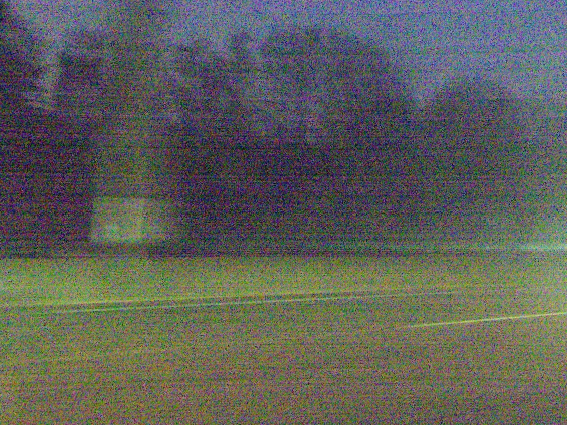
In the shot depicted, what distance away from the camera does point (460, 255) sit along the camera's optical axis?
601 inches

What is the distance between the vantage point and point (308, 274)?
13150mm

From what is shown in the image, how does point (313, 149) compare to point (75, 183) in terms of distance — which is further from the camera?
point (313, 149)

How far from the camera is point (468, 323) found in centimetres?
821

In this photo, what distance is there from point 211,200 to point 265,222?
17.9 ft

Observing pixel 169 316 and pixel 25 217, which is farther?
pixel 25 217

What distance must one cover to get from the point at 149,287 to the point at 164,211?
200 centimetres

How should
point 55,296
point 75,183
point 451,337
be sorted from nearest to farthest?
point 451,337
point 55,296
point 75,183

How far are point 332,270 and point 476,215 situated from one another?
42.6 m

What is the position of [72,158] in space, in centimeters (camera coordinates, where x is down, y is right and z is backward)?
(-379, -1527, -3924)

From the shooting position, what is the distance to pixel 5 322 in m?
8.44

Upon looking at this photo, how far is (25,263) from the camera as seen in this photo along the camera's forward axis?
10.9 metres

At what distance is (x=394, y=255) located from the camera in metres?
14.4

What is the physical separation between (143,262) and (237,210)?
3166 centimetres

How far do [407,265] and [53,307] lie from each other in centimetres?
914

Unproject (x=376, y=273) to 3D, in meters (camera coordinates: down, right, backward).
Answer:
(1.70, 2.68, -13.93)

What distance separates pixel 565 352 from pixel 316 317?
4.19 meters

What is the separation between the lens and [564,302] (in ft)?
32.8

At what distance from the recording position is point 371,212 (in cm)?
4841

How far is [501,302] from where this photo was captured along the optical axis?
10.8m

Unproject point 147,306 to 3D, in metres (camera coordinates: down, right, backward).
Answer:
(2.00, -2.94, -11.28)

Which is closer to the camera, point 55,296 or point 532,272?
point 55,296

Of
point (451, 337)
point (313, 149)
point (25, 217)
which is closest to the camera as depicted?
point (451, 337)
